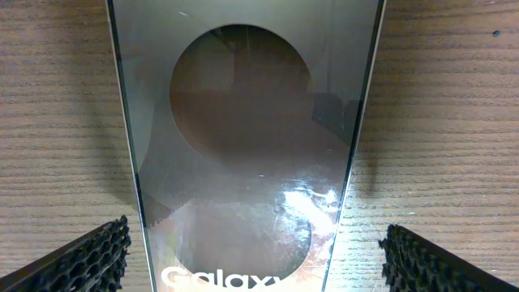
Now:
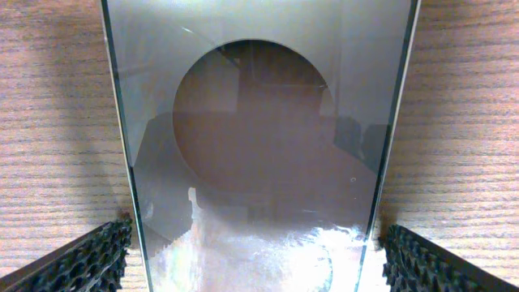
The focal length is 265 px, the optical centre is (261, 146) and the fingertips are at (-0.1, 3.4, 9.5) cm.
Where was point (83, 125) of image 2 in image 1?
[85, 100]
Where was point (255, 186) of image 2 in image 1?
[244, 158]
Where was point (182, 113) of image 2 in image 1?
[178, 91]
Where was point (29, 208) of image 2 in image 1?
[34, 178]
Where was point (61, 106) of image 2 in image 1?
[65, 82]
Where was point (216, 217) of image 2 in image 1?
[209, 187]
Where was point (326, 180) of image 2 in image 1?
[306, 153]
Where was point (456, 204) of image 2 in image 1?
[421, 177]
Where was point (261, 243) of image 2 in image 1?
[248, 209]
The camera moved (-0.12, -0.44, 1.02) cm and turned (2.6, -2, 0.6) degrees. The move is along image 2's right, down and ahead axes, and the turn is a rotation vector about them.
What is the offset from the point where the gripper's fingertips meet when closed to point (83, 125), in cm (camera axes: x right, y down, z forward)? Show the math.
Same point in image 1: (85, 100)
Lens distortion: small
Without the rotation = (85, 100) rotated by (-2.6, 2, -0.6) degrees = (99, 115)
Parallax in x = 99 - 83 = 16 px
Pixels from centre = 99 - 261 = -162 px
Depth = (focal length × move right - pixels from centre × move ahead) / parallax = (265 × (-0.12) - (-162) × 1.02) / 16 = (-31.8 - (-165.24)) / 16 = 133.44 / 16 = 8.3 cm
Right of the camera = (x - centre x) × depth / focal length = (83 - 261) × 8.3 / 265 = -5.6 cm
Down from the camera = (y - centre y) × depth / focal length = (125 - 146) × 8.3 / 265 = -0.7 cm
From the fingertips = (right, down, depth) - fingertips = (-5.6, -0.7, 8.3) - (-0.1, 3.4, 9.5) = (-5.5, -4.1, -1.2) cm
Between the fingers? no
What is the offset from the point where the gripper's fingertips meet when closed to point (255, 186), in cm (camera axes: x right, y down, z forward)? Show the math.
Same point in image 1: (244, 158)
Lens distortion: small
Without the rotation = (244, 158) rotated by (-2.6, 2, -0.6) degrees = (253, 170)
Parallax in y = 170 - 186 = -16 px
Pixels from centre = 170 - 146 = 24 px
Depth = (focal length × move down - pixels from centre × move ahead) / parallax = (265 × (-0.44) - 24 × 1.02) / (-16) = (-116.6 - 24.48) / (-16) = -141.08 / (-16) = 8.8 cm
Right of the camera = (x - centre x) × depth / focal length = (255 - 261) × 8.8 / 265 = -0.2 cm
Down from the camera = (y - centre y) × depth / focal length = (186 - 146) × 8.8 / 265 = 1.3 cm
From the fingertips = (right, down, depth) - fingertips = (-0.2, 1.3, 8.8) - (-0.1, 3.4, 9.5) = (-0.1, -2.1, -0.7) cm
Between the fingers? no
